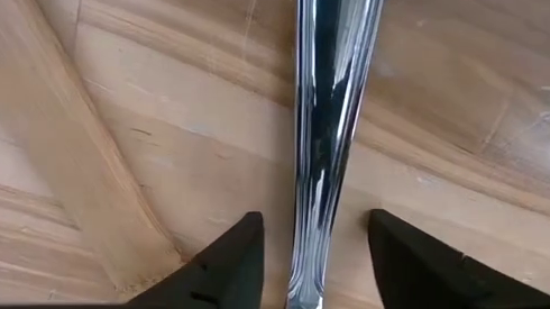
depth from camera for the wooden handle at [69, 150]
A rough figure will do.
Close to 0.10 meters.
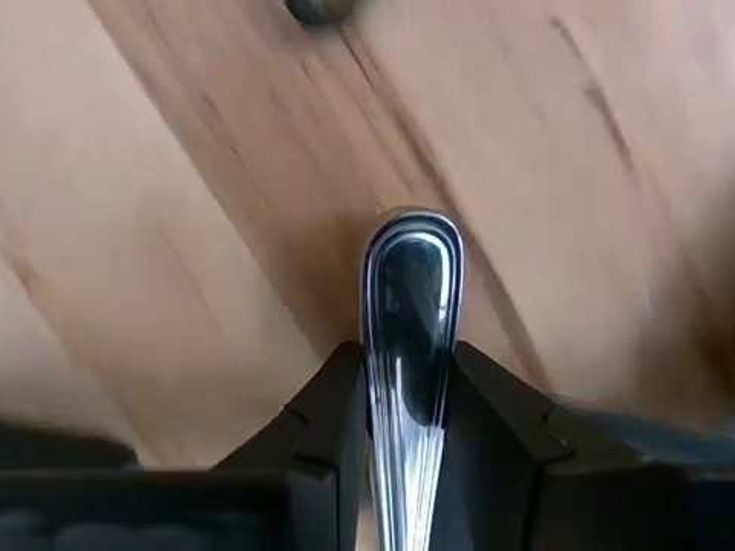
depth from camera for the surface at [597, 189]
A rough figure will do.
Close to 0.11 meters.
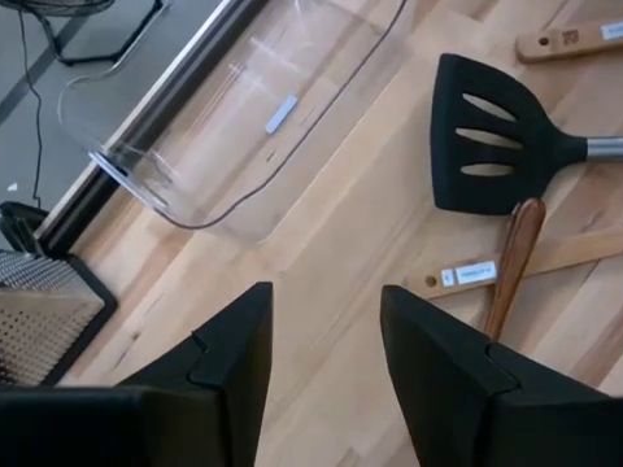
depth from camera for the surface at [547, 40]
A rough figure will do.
Close to 0.35 meters.
